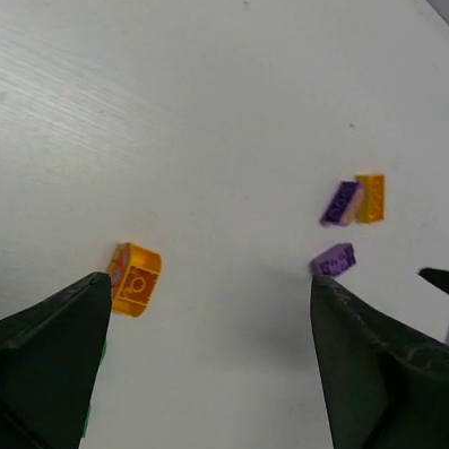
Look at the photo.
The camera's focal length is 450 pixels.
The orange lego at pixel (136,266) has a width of 1.7 inches.
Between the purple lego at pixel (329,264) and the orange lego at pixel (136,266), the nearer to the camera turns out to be the orange lego.
